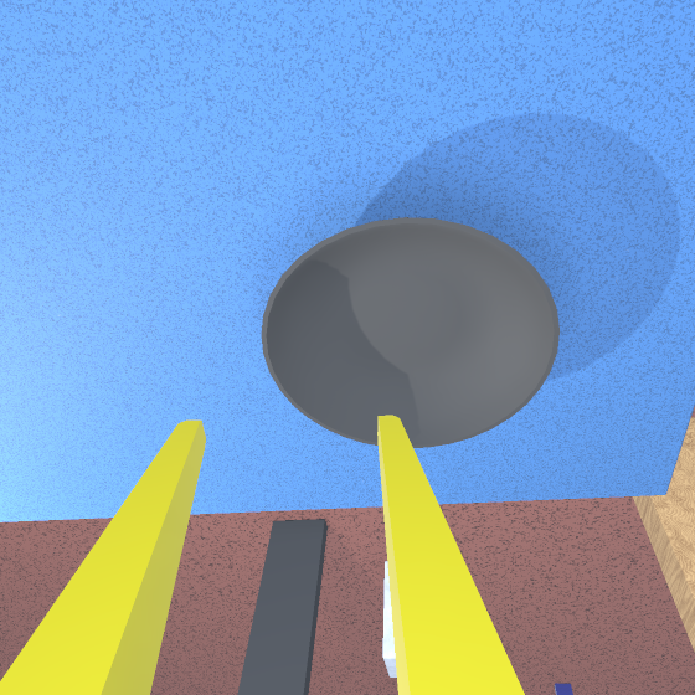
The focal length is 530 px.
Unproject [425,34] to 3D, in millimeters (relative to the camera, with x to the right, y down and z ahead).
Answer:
(35, -141, 239)

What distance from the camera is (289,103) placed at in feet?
0.860

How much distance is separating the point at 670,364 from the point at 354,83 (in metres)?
0.266

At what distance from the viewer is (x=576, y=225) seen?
0.291 meters

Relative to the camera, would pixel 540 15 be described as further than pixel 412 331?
No

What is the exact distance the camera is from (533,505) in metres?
1.886

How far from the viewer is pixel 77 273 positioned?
337mm

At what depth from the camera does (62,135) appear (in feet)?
0.922

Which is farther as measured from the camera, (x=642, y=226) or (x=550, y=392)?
(x=550, y=392)

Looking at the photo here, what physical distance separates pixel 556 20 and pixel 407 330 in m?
0.179

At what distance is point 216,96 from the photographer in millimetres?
263

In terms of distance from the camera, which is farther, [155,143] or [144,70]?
[155,143]

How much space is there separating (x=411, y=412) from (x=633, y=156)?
20.0 centimetres

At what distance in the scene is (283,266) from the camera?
32.2 centimetres

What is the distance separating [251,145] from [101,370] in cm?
21.2

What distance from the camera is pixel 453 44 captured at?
9.48 inches

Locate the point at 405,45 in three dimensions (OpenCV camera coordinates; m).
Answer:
(0.026, -0.138, 0.242)

